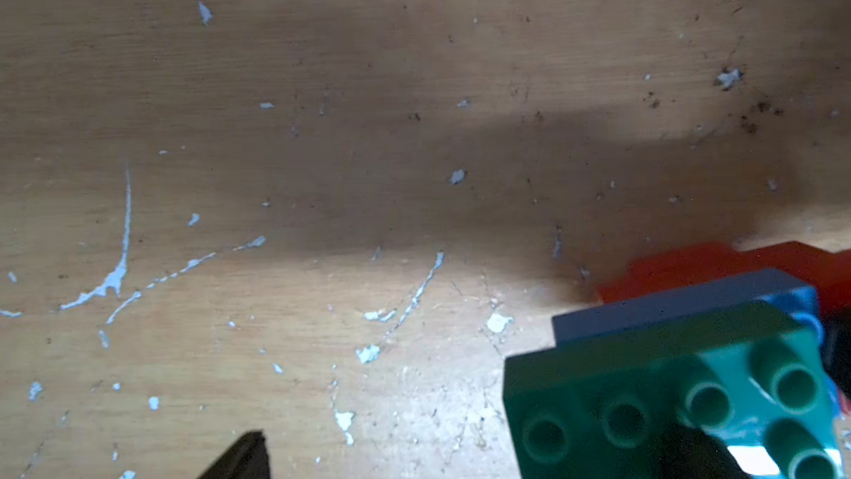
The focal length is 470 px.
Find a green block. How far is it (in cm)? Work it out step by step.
Position in the image: (596, 453)
Edges: (516, 453), (824, 391)
Apparent span = √((824 - 516)² + (453 - 391)²) = 314 px
Physical span ≈ 5.5 cm
Depth = focal length × physical span / apparent span = 470 × 5.5 / 314 = 8.2 cm
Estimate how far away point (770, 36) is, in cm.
16.4
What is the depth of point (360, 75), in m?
0.168
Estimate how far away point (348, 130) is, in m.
0.169
